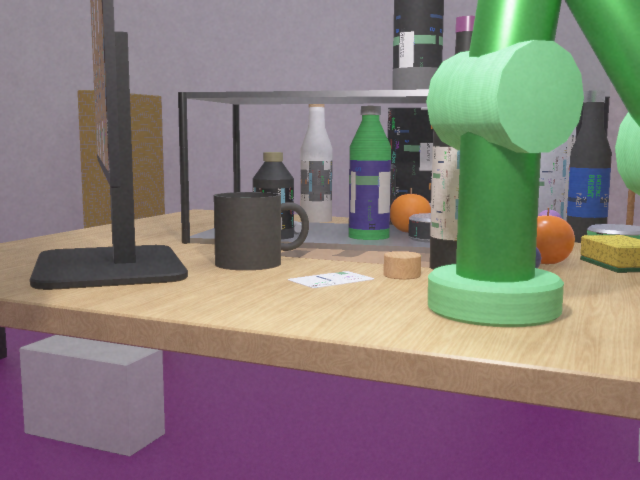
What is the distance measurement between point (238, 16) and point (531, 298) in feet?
11.211

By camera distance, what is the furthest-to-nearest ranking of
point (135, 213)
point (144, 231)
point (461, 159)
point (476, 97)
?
point (135, 213)
point (144, 231)
point (461, 159)
point (476, 97)

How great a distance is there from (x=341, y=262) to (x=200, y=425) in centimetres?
179.9

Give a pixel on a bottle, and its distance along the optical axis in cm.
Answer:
[369,179], 103.0 cm

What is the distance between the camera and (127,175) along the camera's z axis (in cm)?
82.8

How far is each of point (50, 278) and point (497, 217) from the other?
0.470m

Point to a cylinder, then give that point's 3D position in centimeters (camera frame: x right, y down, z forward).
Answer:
(402, 265), at (9.4, 2.9, 80.0)

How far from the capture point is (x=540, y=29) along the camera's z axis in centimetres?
59.6

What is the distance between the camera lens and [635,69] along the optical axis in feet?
1.932

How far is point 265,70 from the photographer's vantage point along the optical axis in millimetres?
3771

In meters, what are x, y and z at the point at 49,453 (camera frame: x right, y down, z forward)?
(-0.889, 0.702, 2.300)

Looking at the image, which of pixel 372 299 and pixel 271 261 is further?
pixel 271 261

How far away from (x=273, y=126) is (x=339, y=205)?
0.565 m

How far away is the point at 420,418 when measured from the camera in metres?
2.595

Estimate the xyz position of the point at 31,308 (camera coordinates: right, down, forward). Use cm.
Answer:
(-28.3, 6.7, 68.7)

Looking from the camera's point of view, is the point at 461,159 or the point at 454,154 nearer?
the point at 461,159

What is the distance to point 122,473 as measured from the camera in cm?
216.7

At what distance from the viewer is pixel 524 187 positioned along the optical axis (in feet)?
2.011

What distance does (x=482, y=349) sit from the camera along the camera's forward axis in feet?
1.781
